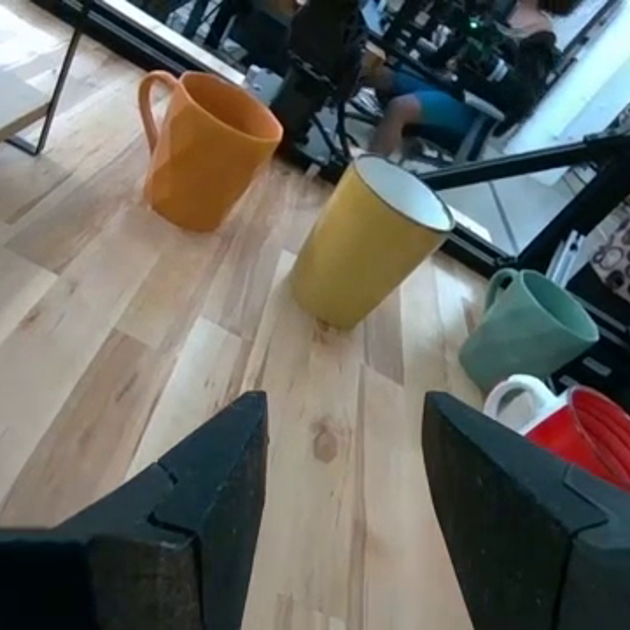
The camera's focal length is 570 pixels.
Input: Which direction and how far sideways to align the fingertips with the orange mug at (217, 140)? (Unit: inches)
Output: Left 2.8 inches
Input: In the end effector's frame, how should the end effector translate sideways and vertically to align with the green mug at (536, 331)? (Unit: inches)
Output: Right 7.5 inches, then down 4.7 inches
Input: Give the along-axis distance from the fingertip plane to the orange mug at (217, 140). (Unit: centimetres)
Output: Roughly 33.1 centimetres
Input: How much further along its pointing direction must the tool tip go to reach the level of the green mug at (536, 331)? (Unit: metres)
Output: Roughly 0.359 metres
